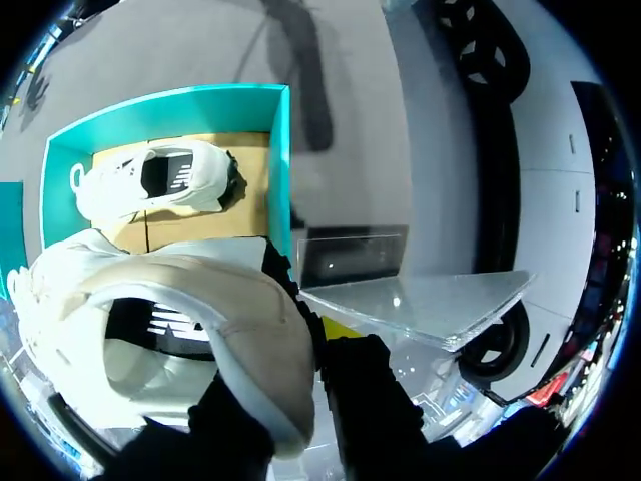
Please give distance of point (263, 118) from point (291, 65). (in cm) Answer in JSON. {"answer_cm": 17.0}
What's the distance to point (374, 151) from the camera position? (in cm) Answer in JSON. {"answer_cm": 36.1}
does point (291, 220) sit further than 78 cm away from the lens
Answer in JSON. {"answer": false}
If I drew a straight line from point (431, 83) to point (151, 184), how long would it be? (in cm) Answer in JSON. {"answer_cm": 199.4}
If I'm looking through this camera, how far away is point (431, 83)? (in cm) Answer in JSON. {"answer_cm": 121.0}
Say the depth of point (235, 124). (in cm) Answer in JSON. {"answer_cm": 25.3}
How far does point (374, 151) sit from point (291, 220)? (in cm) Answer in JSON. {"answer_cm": 20.1}
